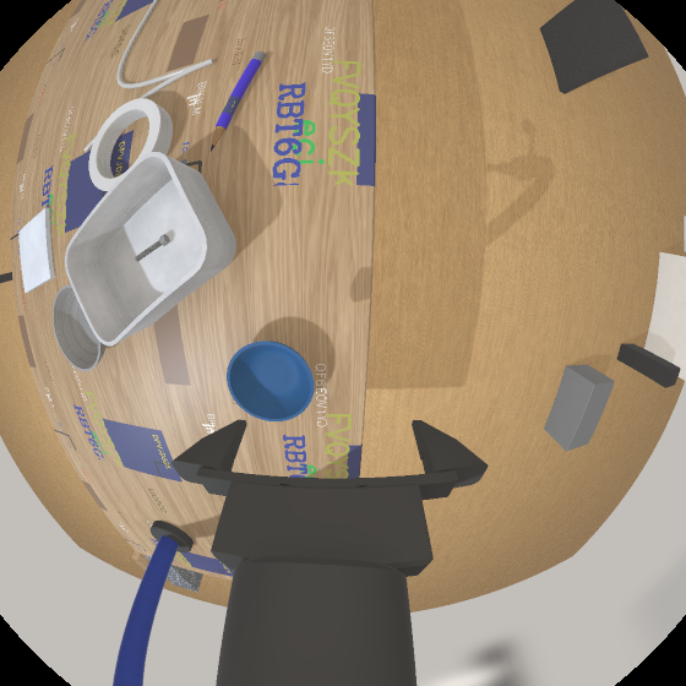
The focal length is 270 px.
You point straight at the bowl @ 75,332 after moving 32.3 centimeters to the left and 2.1 centimeters up.
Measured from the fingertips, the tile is 40.4 centimeters away.
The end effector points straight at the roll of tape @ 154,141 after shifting 15.9 centimeters to the left and 20.0 centimeters up.
